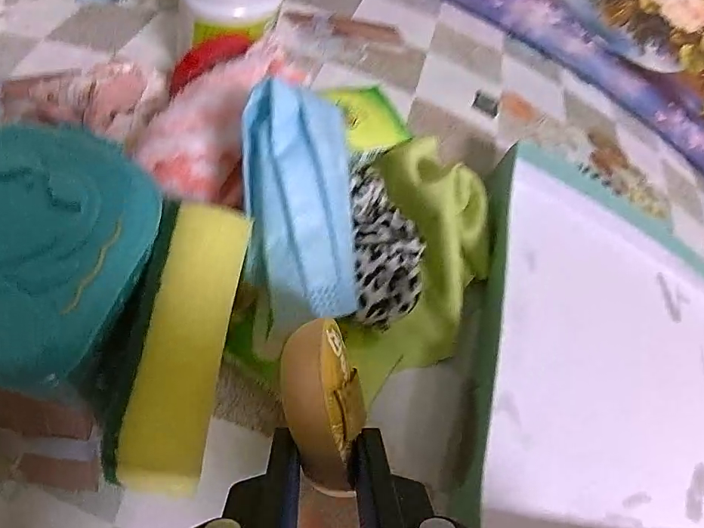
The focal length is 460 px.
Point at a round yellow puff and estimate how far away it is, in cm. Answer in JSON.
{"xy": [321, 389], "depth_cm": 10.8}
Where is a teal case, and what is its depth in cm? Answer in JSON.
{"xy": [27, 256], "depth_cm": 11.2}
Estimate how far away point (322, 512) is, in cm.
19.2
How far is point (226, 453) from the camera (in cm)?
19.1
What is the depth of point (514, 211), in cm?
27.2
